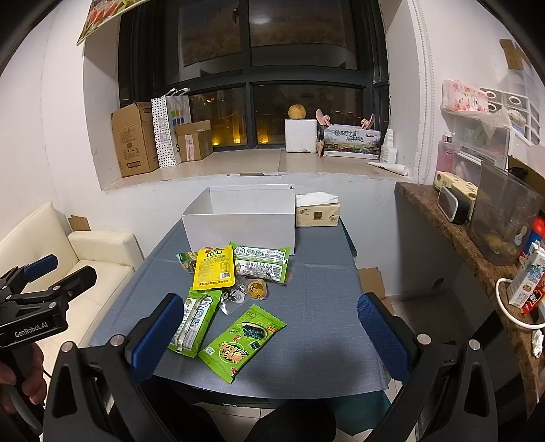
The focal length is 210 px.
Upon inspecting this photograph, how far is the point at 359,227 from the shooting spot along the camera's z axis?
819 mm

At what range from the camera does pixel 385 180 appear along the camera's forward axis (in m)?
0.70

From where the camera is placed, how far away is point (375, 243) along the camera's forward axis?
2.799 feet

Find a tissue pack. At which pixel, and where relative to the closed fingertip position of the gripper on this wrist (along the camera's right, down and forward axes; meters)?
[316,212], offset (0.143, -0.105, 0.487)

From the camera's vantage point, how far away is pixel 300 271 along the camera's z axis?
0.48 m

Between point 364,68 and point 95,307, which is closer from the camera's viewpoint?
point 95,307

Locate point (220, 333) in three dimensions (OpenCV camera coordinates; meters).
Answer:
(-0.089, 0.182, 0.350)

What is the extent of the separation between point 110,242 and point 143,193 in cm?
35.0

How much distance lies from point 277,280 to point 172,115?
1.02 meters

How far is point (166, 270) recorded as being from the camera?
50.2 cm

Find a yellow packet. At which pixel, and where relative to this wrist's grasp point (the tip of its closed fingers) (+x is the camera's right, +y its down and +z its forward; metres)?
[214,268], offset (-0.116, 0.034, 0.301)

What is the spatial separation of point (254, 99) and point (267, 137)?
0.26 m

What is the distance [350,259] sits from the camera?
50.6 cm

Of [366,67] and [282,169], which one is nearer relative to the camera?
[282,169]

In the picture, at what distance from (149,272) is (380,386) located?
22.91 inches

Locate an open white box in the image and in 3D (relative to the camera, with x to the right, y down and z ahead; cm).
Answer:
[240,224], at (-6.7, -2.6, 49.6)

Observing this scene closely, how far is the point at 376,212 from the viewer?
0.77 meters

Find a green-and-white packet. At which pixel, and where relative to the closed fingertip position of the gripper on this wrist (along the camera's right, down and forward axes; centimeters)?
(260, 263), offset (-1.9, 2.5, 31.7)

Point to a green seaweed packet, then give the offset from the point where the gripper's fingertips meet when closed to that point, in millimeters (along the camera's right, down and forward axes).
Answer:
[242,342], offset (-46, 145, 191)

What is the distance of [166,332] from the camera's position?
82 millimetres

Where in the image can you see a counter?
(477, 245)

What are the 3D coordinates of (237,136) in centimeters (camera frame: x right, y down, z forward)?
(-19.3, -61.7, 119.1)

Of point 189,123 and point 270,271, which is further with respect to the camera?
point 189,123
